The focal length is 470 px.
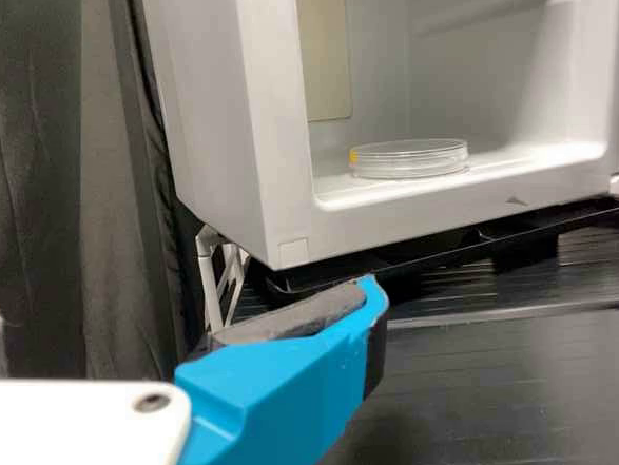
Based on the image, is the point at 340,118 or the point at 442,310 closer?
the point at 442,310

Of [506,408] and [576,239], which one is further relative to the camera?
[576,239]

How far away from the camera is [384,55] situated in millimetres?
583

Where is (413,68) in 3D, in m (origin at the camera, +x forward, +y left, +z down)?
(0.588, -0.129, -0.203)

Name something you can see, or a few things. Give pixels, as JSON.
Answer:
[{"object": "open white incubator", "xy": [238, 139]}, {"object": "clear petri dish", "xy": [408, 156]}]

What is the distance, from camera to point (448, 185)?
13.25 inches

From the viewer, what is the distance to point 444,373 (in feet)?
0.81

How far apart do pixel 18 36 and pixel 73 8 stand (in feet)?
0.29

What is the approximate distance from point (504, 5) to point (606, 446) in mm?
396

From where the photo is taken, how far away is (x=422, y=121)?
0.59m

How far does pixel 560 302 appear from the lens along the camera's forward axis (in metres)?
0.31

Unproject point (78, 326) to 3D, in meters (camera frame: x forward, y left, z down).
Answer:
(0.728, 0.353, 0.143)

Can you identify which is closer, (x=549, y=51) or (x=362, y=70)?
(x=549, y=51)

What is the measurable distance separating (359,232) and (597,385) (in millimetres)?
154

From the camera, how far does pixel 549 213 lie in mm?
378

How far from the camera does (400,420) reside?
21.4 cm

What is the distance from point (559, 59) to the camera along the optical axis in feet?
1.32

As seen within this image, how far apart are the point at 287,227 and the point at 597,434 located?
0.606ft
